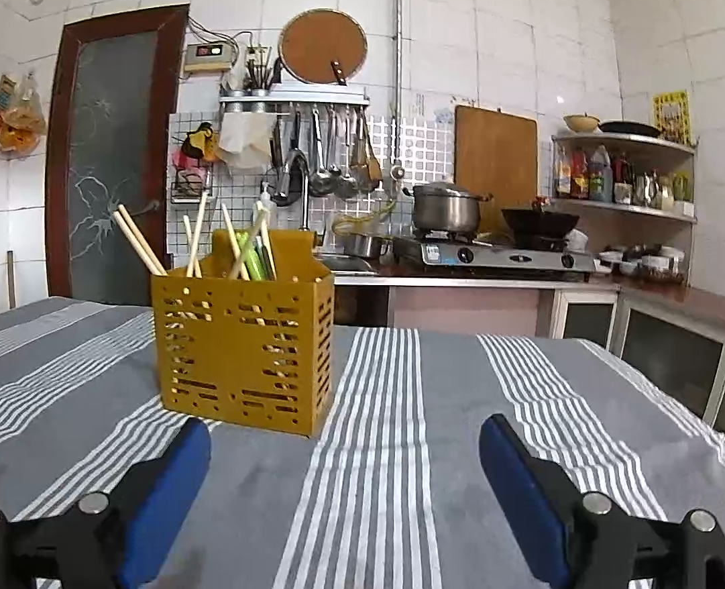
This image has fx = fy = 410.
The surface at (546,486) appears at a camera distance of 7.9 cm.
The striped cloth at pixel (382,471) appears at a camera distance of 28.0 cm.
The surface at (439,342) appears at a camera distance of 57.2 cm.
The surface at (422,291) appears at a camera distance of 123.1 cm.
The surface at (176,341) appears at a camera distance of 33.3 cm.
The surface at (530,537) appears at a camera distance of 7.5 cm.
